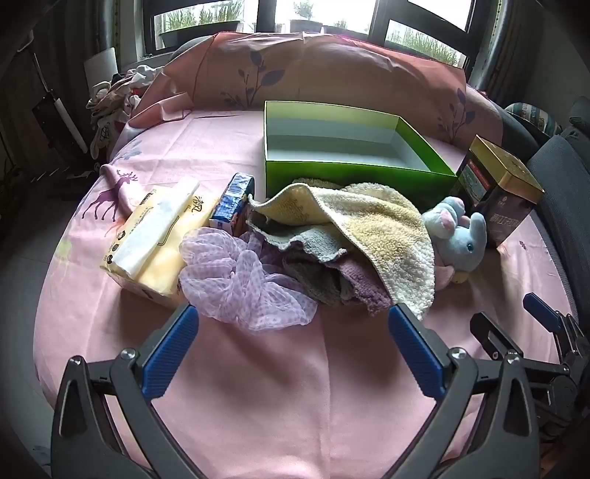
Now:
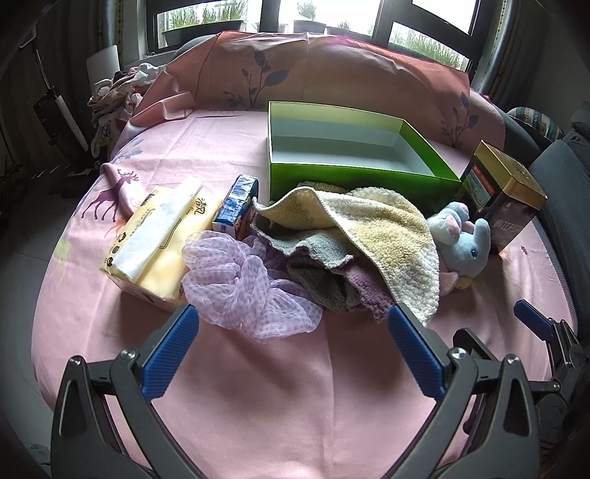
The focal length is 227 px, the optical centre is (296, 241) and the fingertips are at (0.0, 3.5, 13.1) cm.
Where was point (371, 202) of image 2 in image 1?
[364, 197]
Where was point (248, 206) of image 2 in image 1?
[244, 203]
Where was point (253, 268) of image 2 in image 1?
[248, 262]
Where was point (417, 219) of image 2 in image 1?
[411, 213]
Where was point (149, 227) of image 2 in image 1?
[148, 225]
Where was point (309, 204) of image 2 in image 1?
[304, 200]
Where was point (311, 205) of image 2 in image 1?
[306, 201]
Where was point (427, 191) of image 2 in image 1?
[422, 186]
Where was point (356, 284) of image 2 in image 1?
[349, 277]
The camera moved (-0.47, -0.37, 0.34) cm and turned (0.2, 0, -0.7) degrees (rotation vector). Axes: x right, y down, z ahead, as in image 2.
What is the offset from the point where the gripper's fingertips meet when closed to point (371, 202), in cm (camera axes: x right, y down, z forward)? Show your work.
Match in image 1: (364, 197)
Lens distortion: small
With the camera's turn undone = (364, 197) rotated by (-0.2, 0, 0.7) degrees = (364, 199)
Shift in x = 364 - 371 = -7 px, too small to triangulate
Depth by eye ~ 20.1 cm
Right of the camera ~ 7.0 cm
Down from the camera ~ -3.6 cm
Offset = (right, down, depth) - fingertips = (7.0, -3.6, 20.1) - (0.0, 3.5, 13.1) = (7.0, -7.1, 7.0) cm
Between the fingers? no
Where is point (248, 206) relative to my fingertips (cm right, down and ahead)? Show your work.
Match in image 1: (244, 203)
Lens distortion: small
With the camera's turn undone = (244, 203) rotated by (-0.2, 0, 0.7) degrees = (244, 203)
Shift in x = 244 - 248 = -4 px, too small to triangulate
Depth by eye ~ 22.5 cm
Right of the camera = (x - centre x) * depth / focal length = (248 - 296) * 22.5 / 227 = -4.8 cm
Down from the camera = (y - centre y) * depth / focal length = (206 - 241) * 22.5 / 227 = -3.5 cm
Offset = (right, down, depth) - fingertips = (-4.8, -3.5, 22.5) - (0.0, 3.5, 13.1) = (-4.8, -7.0, 9.4) cm
Between the fingers? no
